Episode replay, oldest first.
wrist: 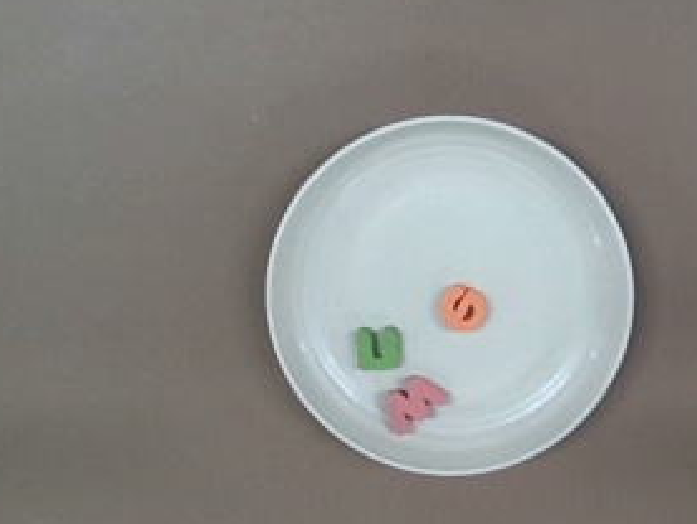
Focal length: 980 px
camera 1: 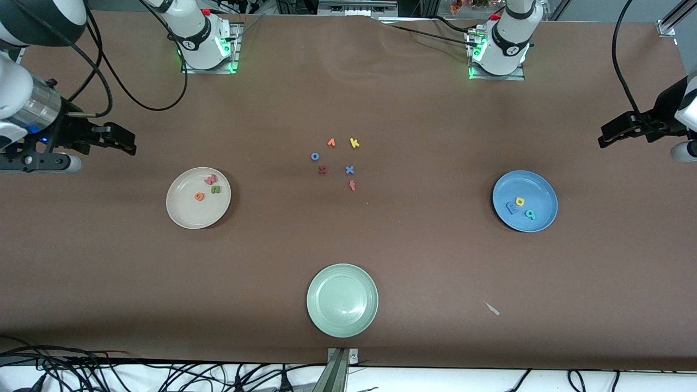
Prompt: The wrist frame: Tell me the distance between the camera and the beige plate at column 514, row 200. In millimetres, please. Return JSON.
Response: {"value_mm": 525}

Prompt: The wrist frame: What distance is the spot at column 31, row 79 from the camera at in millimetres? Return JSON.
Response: {"value_mm": 562}

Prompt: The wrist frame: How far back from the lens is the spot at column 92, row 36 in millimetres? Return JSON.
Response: {"value_mm": 552}

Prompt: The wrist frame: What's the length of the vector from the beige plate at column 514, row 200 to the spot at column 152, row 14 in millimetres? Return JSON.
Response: {"value_mm": 218}

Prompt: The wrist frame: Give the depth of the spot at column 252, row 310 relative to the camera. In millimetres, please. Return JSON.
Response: {"value_mm": 567}

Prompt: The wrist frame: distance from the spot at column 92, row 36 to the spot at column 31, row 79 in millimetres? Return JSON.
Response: {"value_mm": 42}

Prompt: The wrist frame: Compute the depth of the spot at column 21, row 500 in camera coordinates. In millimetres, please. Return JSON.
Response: {"value_mm": 610}

